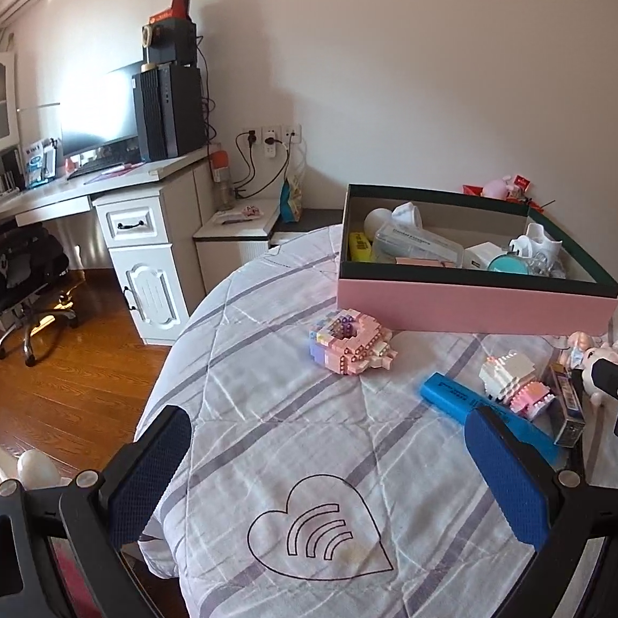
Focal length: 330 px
> To shove the white figurine at pixel 608,350 toward the middle of the image, which side of it do you press on, left or right?
Right
> If one person said the striped bedcover at pixel 328,515 is left of the white figurine at pixel 608,350 and another said the white figurine at pixel 608,350 is left of the striped bedcover at pixel 328,515, which claim would be right, the first claim or the second claim?
The first claim
> Cutting away the image from the bottom up, is the striped bedcover at pixel 328,515 gone before the pink brick model at pixel 349,343?
Yes
> Poking the pink box at pixel 408,297 so it moves away from the image's vertical centre line: right or left side?
Left
> Suppose the image is mirrored top-to-bottom; is the striped bedcover at pixel 328,515 then positioned higher in it than the pink brick model at pixel 349,343?
Yes
